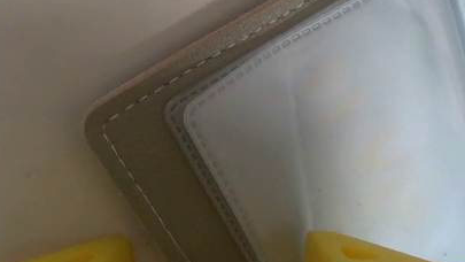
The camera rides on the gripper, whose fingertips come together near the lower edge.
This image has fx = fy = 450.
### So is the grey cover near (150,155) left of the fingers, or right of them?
left

